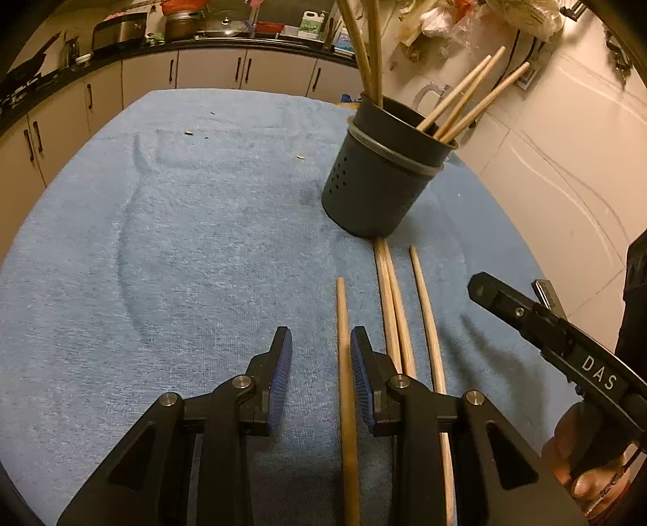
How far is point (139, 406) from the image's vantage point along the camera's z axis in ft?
0.278

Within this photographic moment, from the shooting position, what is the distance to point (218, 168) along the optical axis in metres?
0.204

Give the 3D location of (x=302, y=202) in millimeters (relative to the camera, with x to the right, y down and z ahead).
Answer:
(-17, -58, 206)

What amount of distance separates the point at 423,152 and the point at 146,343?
0.197 metres

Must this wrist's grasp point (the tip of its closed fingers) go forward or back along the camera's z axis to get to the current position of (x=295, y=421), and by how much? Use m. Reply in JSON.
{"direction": "back", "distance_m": 0.023}

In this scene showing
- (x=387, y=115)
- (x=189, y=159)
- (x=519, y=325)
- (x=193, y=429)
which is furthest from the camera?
(x=189, y=159)

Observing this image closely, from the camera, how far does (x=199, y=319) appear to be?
124 millimetres

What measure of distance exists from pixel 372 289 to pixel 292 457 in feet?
0.391

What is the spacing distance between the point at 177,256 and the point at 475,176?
1.846 feet

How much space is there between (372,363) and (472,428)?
47mm

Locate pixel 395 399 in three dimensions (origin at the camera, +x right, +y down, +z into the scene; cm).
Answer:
(2.5, 4.3, 7.3)

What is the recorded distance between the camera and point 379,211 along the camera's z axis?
0.180 meters

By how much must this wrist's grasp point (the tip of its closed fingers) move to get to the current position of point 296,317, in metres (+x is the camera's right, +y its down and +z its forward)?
(-0.015, -0.007, 0.012)

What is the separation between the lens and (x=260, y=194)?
0.649 feet

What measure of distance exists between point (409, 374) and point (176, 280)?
0.151 m

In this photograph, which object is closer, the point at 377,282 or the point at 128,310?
the point at 128,310

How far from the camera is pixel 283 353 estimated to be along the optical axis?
0.101m

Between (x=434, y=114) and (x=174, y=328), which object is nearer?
(x=174, y=328)

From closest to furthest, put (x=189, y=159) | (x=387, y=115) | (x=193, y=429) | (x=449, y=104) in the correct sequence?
(x=193, y=429) → (x=387, y=115) → (x=449, y=104) → (x=189, y=159)

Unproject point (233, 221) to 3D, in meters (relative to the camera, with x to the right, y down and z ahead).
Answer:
(-0.065, -0.035, 0.172)

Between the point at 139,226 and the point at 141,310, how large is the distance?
0.069m

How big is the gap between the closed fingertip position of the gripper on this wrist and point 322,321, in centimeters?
1.7

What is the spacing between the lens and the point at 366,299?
0.165m

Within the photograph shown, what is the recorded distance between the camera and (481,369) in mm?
156

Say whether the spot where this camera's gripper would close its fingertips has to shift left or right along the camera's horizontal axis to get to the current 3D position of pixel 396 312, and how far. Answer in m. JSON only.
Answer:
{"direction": "right", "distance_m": 0.050}

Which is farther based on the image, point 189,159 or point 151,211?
point 189,159

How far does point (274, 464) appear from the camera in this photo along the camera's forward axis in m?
0.091
